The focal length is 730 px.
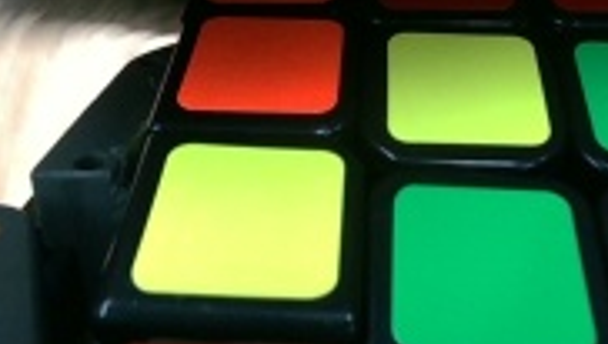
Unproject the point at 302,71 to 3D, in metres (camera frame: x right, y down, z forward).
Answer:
(0.000, -0.011, 0.077)

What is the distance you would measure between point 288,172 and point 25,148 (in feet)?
0.504

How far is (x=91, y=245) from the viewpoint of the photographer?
0.080 meters

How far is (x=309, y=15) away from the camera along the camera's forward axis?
3.23 inches

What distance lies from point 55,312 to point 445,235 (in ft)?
0.129

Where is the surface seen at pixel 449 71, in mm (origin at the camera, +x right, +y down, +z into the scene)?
(16, -11, 76)

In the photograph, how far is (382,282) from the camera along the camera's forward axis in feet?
0.204

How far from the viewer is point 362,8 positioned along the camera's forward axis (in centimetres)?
8.3

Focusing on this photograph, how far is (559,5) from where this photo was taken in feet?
0.266

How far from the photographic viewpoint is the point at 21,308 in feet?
0.218

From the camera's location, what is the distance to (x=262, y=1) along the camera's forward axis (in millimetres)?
84

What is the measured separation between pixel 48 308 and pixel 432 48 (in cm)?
4.6

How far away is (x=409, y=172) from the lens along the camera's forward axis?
0.069 m

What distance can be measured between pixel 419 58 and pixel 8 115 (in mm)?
163

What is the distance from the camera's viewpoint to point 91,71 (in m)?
0.209

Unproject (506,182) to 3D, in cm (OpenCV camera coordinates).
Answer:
(1.9, 0.1, 6.8)

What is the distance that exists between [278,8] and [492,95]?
1.05 inches
